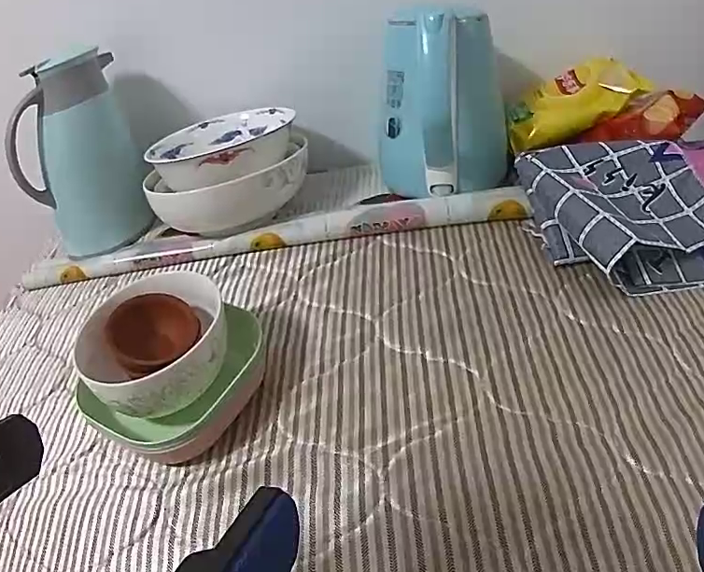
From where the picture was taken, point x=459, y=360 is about 418 millimetres away.
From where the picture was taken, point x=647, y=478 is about 300 millimetres away.
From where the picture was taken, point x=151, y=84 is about 695 millimetres away.
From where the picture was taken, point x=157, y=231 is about 688 millimetres away.
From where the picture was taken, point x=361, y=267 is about 544 millimetres away.
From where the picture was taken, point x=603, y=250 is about 425 millimetres away.
